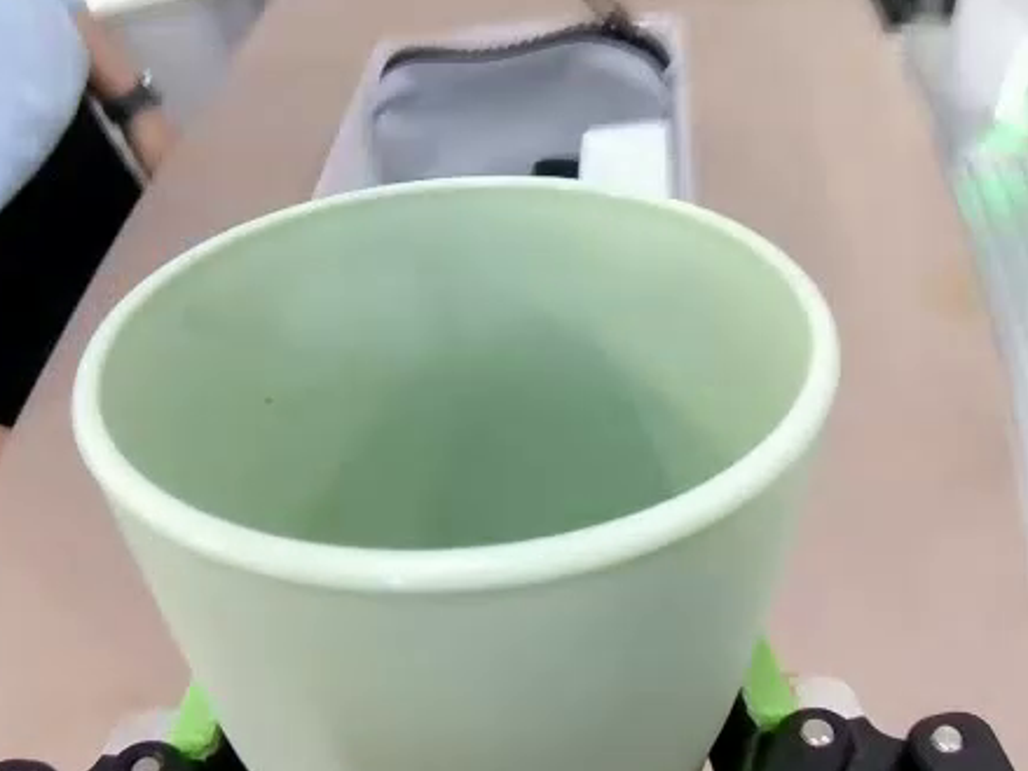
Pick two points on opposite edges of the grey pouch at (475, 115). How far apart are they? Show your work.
Physical size ≈ 19.9 cm
Edges: (367, 152), (669, 49)
Size in the image = sqrt((669 - 367)^2 + (152 - 49)^2) = 319 px
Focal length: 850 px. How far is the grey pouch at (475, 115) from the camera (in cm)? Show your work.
Depth = focal length * physical size / size in the image = 850 * 19.9 / 319 = 53.0 cm
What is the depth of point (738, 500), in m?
0.067
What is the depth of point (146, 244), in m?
0.614
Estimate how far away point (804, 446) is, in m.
0.072
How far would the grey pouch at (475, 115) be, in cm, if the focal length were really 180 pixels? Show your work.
Depth = focal length * physical size / size in the image = 180 * 19.9 / 319 = 11.2 cm
